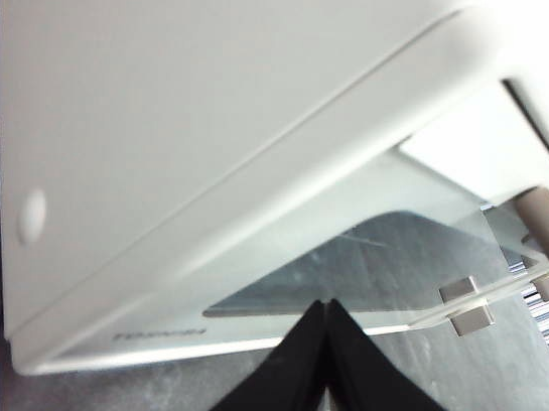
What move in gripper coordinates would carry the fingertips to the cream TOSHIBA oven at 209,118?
30 millimeters left, 51 millimeters up and 8 millimeters forward
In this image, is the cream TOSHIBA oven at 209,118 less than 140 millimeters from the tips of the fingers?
yep
